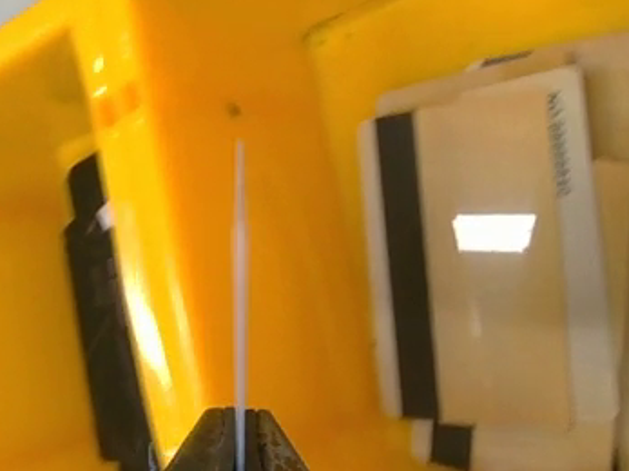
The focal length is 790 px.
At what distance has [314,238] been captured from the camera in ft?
0.72

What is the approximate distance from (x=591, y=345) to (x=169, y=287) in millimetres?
103

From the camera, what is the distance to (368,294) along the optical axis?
0.23 meters

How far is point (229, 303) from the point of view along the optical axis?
18.3 cm

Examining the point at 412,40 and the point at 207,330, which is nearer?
the point at 207,330

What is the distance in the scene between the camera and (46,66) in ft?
0.69

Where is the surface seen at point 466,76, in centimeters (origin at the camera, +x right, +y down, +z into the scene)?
(3.9, -4.1, 21.2)

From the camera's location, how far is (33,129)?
0.26 metres

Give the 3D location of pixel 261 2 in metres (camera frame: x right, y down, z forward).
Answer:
(-0.014, -0.058, 0.201)

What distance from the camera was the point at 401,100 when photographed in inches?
8.77

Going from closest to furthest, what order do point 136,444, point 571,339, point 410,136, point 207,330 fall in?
point 207,330, point 571,339, point 410,136, point 136,444

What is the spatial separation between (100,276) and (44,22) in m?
0.11

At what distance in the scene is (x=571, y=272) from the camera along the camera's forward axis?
0.20m

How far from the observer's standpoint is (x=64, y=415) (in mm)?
276

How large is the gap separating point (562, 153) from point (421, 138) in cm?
3.8

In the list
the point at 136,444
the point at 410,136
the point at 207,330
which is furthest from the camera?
the point at 136,444

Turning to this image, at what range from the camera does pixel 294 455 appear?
0.11m

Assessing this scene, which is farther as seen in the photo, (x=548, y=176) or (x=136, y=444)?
(x=136, y=444)

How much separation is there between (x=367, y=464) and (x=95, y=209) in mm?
134

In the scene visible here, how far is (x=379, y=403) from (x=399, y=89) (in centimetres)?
8.9

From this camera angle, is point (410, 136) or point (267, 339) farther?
point (410, 136)

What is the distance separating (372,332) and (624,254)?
0.07 m

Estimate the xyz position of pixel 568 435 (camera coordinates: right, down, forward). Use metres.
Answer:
(0.063, 0.050, 0.198)
